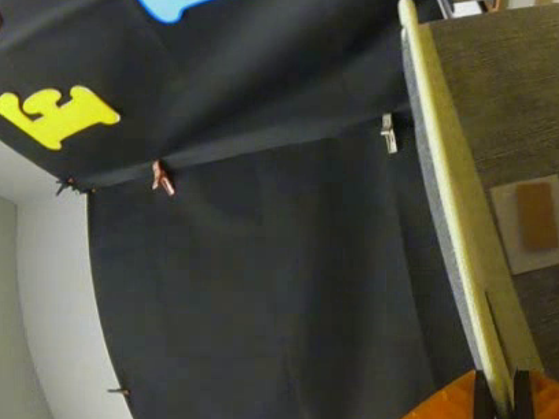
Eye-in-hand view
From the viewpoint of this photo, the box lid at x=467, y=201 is 6.2 in away.
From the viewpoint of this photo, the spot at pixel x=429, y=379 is 37.9 in away.
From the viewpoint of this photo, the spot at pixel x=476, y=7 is 13.8 in away.
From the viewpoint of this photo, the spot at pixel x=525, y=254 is 5.9 in away.
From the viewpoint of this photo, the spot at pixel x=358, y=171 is 45.7 in away.
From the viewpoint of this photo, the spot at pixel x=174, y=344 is 48.8 in away.
